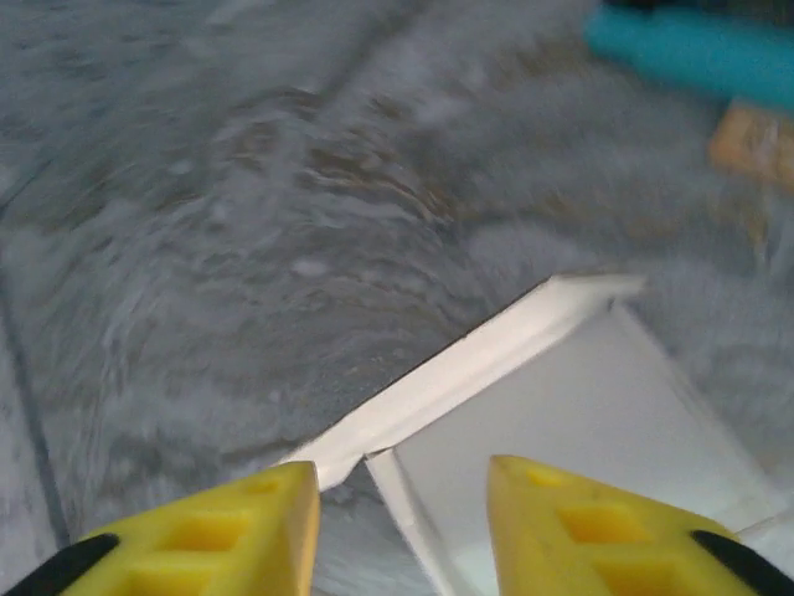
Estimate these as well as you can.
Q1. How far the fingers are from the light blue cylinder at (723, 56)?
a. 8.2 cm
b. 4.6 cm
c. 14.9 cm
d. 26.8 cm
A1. d. 26.8 cm

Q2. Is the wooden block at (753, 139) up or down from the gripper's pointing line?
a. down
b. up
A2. b. up

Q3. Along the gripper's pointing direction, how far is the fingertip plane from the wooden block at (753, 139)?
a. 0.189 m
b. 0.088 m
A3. a. 0.189 m

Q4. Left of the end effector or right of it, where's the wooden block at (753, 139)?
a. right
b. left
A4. a. right

